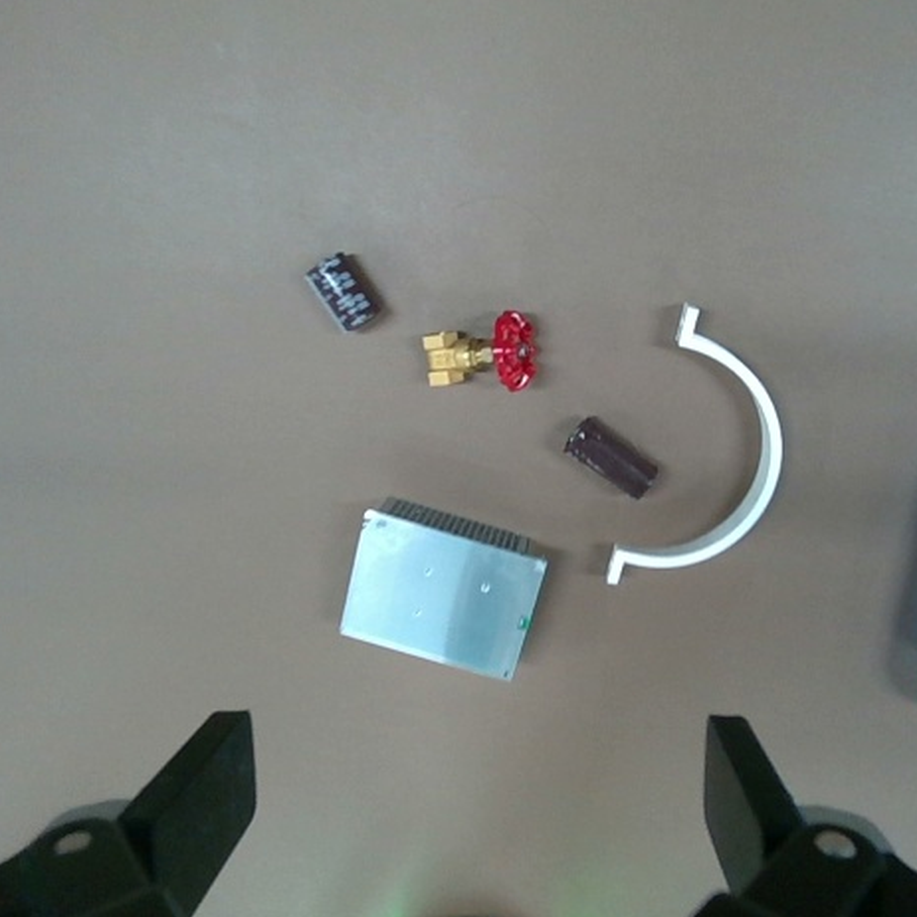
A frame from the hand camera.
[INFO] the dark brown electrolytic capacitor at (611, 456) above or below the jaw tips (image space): Above.
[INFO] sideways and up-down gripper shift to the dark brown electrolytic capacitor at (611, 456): 6.7cm right and 3.7cm up.
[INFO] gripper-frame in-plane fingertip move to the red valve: 0.1cm right and 10.8cm up.
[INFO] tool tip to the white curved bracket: 39.4cm.
